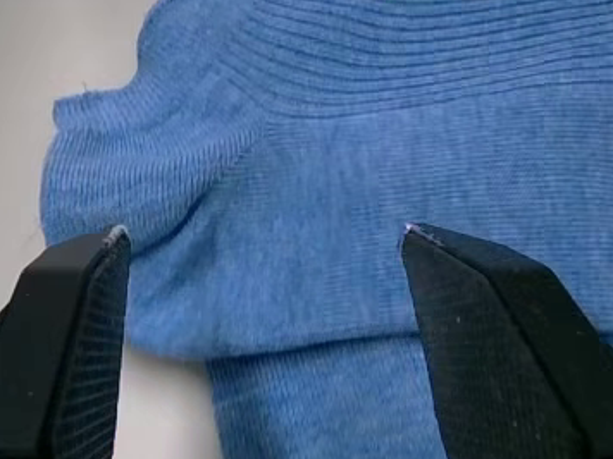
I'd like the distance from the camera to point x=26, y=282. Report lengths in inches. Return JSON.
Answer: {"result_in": 2.8}
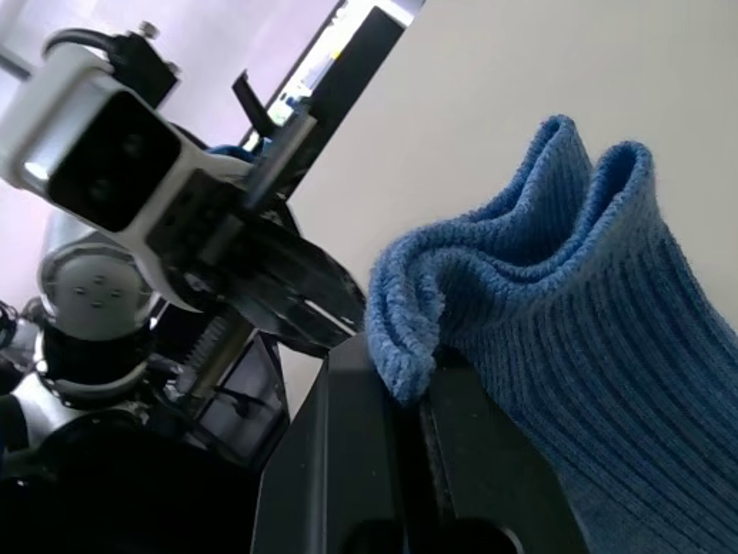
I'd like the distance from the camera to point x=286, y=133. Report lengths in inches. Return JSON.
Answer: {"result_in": 7.5}
